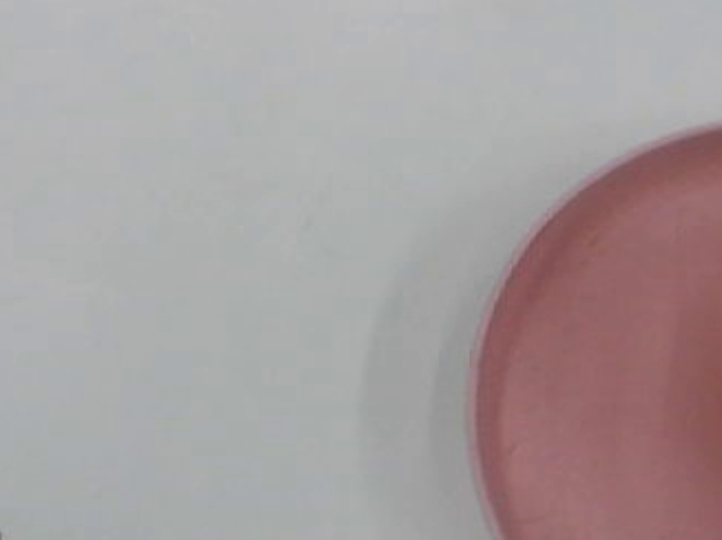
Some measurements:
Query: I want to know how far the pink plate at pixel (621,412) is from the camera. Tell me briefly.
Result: Depth: 34.6 centimetres.
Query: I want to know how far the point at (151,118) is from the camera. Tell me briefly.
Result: Depth: 41.8 centimetres.
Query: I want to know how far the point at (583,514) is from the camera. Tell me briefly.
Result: Depth: 32.9 centimetres.
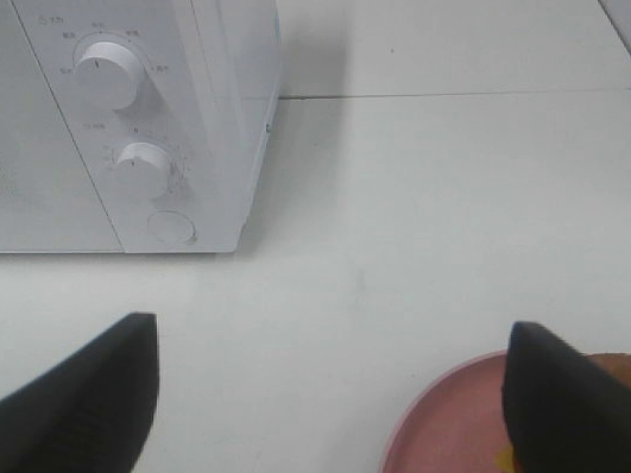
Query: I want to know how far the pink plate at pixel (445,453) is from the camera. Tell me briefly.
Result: Depth: 35.4 centimetres.
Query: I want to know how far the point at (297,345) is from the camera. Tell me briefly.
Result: Depth: 43.4 centimetres.
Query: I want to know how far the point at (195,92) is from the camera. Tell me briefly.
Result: Depth: 37.4 centimetres.
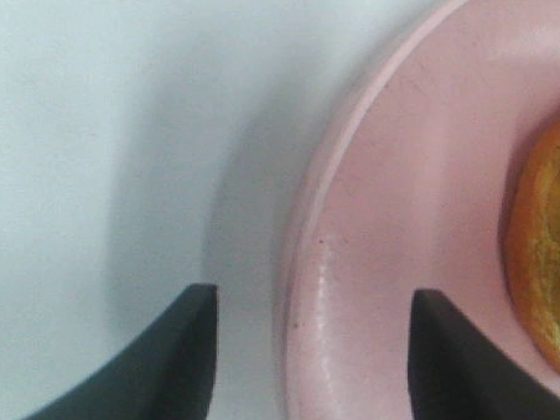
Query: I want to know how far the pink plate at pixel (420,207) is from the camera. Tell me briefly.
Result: Depth: 17.6 centimetres.
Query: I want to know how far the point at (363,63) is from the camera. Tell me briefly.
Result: Depth: 16.9 centimetres.
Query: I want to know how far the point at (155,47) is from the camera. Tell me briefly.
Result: Depth: 14.5 centimetres.
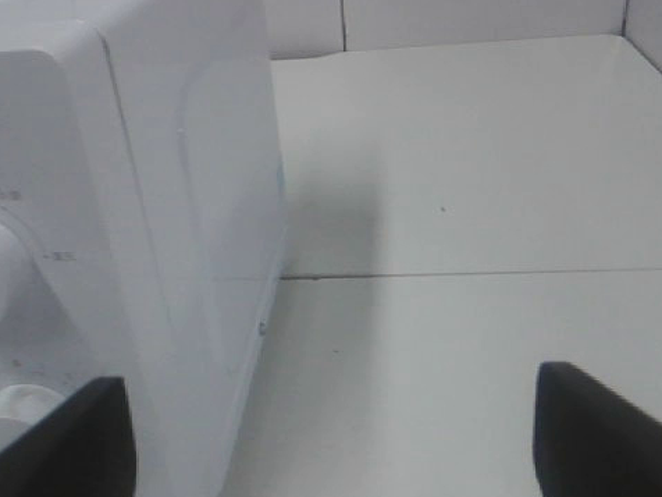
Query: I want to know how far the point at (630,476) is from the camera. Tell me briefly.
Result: Depth: 9.5 centimetres.
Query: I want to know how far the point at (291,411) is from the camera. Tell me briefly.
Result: Depth: 39.4 centimetres.
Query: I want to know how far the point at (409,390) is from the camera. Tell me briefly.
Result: Depth: 39.9 centimetres.
